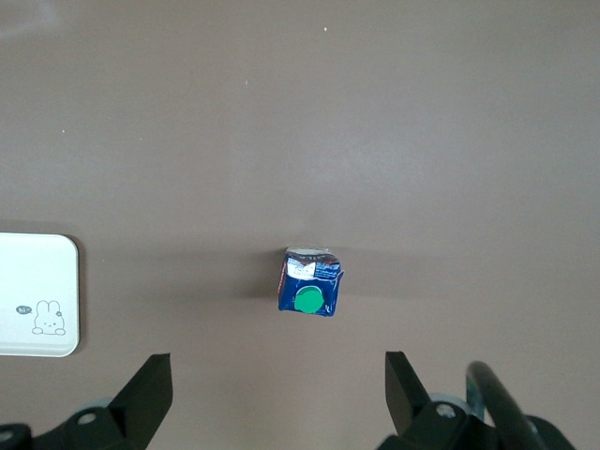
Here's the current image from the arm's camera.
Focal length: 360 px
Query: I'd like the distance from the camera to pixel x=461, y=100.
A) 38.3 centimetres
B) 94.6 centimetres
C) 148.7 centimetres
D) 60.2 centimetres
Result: D) 60.2 centimetres
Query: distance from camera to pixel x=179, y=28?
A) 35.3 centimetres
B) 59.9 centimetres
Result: B) 59.9 centimetres
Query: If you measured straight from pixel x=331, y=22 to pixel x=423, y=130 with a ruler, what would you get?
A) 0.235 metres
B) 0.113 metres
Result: A) 0.235 metres
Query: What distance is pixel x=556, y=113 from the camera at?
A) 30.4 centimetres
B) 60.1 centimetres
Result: B) 60.1 centimetres
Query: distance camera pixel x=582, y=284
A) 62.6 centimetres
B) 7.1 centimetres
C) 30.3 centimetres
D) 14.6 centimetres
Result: A) 62.6 centimetres
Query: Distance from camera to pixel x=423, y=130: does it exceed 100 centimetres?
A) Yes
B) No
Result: B) No
